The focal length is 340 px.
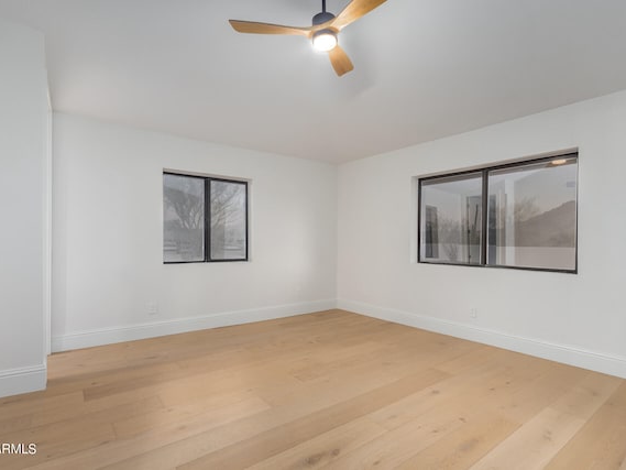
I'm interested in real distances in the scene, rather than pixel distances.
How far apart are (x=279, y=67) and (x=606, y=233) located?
309 cm

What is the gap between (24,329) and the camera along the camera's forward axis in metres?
2.33

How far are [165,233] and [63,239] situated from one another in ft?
3.43

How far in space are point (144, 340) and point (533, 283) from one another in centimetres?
418

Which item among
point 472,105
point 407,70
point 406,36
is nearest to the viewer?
point 406,36

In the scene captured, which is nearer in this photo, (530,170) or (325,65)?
(325,65)

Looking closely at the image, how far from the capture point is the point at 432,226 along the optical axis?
450 centimetres

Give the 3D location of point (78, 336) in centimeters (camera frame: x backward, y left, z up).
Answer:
(-348, 243, -105)

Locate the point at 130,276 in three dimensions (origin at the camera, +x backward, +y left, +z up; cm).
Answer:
(-380, 207, -47)

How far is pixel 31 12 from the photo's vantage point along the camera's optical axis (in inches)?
79.1

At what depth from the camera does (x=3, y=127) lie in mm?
2262

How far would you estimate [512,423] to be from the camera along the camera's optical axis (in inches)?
82.7

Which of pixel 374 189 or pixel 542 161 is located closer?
pixel 542 161

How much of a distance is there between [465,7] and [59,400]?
11.7 feet

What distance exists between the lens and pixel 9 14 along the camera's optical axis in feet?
6.85

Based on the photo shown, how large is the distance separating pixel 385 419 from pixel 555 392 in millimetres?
1423

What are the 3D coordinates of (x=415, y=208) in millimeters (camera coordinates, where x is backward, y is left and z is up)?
(-4558, -1379, 357)

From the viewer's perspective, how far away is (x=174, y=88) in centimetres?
286

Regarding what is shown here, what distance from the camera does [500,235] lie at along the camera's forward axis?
381cm

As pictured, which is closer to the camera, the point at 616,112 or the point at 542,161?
the point at 616,112

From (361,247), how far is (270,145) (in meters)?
2.04

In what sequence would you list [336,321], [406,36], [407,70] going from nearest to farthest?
[406,36]
[407,70]
[336,321]

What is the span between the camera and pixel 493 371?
295 centimetres
